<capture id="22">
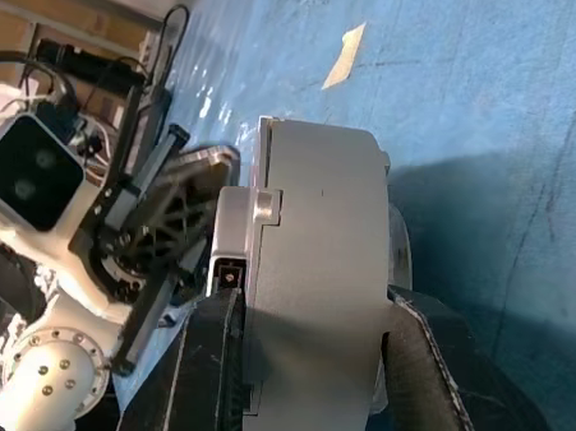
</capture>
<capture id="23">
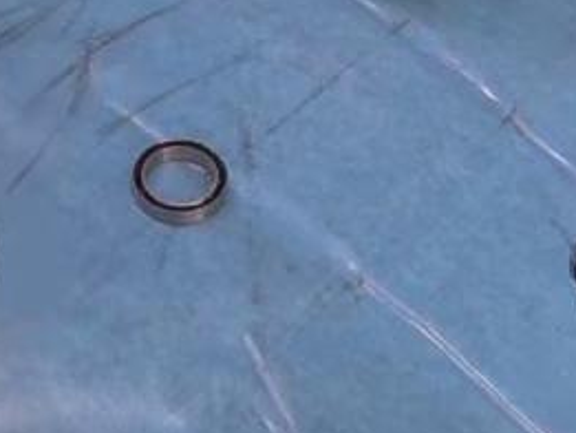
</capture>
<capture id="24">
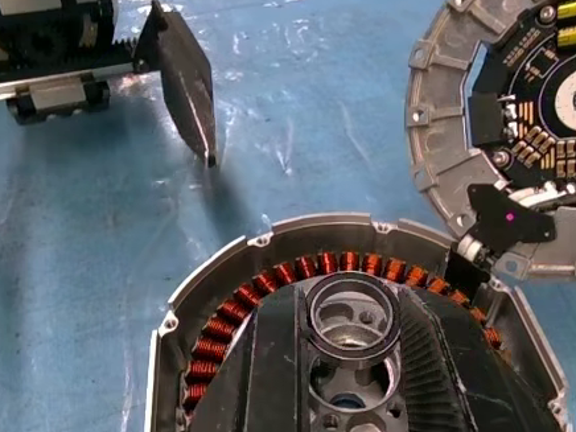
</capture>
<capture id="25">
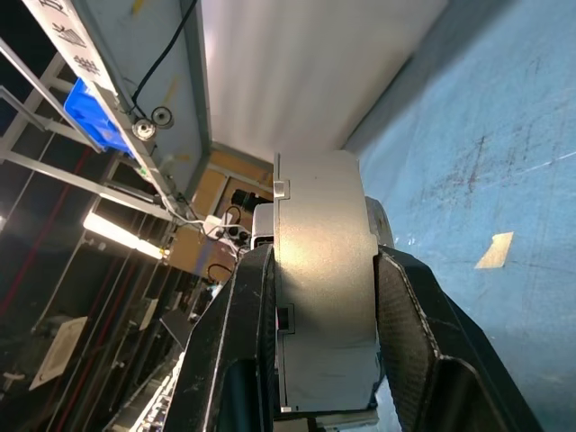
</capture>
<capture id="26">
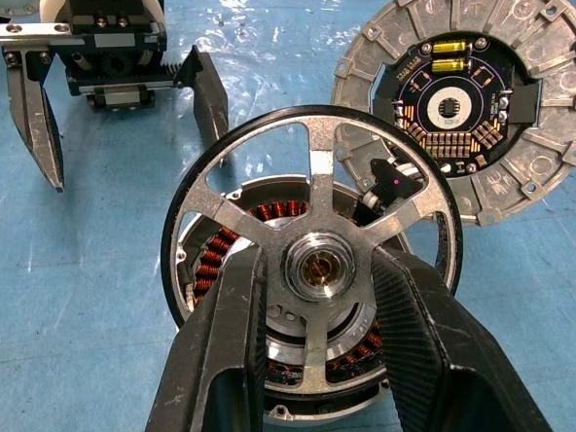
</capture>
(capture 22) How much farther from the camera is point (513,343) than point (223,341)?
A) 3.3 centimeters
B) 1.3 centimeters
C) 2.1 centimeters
A
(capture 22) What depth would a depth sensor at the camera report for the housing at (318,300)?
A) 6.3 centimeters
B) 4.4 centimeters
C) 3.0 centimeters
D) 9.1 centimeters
D
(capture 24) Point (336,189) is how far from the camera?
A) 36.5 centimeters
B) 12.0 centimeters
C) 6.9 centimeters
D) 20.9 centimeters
D
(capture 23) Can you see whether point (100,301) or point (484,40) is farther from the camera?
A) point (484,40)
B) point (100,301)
A
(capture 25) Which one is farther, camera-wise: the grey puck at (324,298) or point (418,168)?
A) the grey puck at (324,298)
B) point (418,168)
B
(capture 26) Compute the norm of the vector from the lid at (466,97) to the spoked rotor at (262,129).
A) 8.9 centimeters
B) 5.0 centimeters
A
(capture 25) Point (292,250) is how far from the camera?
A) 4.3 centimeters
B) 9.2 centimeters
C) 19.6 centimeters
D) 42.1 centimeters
B
